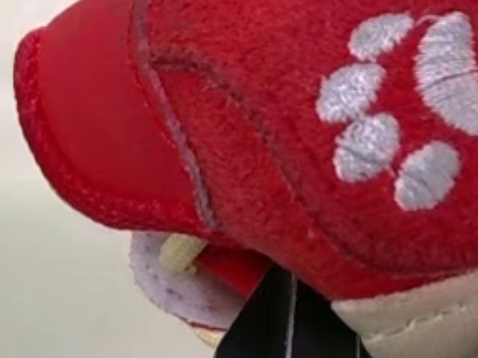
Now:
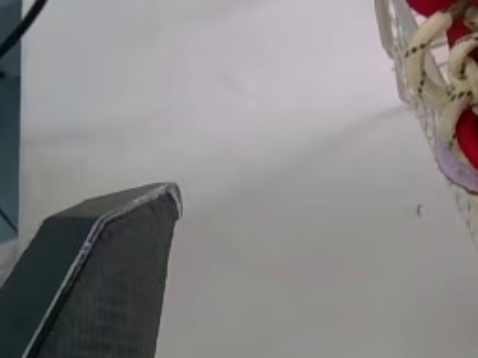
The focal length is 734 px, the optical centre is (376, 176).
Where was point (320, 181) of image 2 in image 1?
[94, 230]
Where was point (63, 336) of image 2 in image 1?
on the gripper
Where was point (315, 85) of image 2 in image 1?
hidden
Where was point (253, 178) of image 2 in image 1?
[16, 207]
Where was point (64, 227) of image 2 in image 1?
on the gripper
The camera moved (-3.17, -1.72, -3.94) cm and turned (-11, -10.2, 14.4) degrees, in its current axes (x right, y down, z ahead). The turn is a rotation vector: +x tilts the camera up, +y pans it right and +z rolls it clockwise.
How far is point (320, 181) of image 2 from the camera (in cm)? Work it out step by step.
Same point in image 1: (94, 230)
Lens distortion: small
Without the rotation = (94, 230) rotated by (11, 10.2, -14.4) degrees = (239, 140)
Shift in x = 239 - 320 = -81 px
Pixels from centre = 239 - 376 = -137 px
Depth = (focal length * move right - pixels from centre * move ahead) / shift = (734 * (-3.17) - (-137) * (-3.94)) / (-81) = (-2326.78 - 539.78) / (-81) = -2866.56 / (-81) = 35.4 cm
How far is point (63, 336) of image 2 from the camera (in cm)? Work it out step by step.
Same point in image 1: it moves with the camera, so can't triangulate
Depth ~ 6.5 cm
